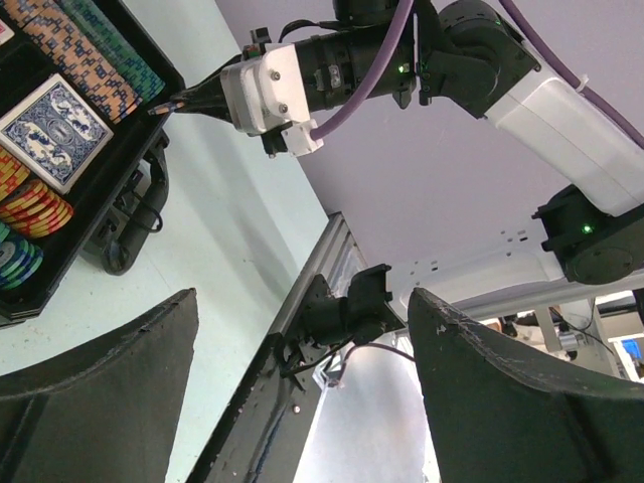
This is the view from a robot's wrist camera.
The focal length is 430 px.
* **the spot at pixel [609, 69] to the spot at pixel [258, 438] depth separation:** 0.175 m
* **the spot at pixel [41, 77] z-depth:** 0.345 m
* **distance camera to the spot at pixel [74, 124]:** 0.353 m
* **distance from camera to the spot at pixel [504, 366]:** 0.080 m
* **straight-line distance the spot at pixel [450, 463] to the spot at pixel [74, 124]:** 0.376 m
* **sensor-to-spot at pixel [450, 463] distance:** 0.107 m
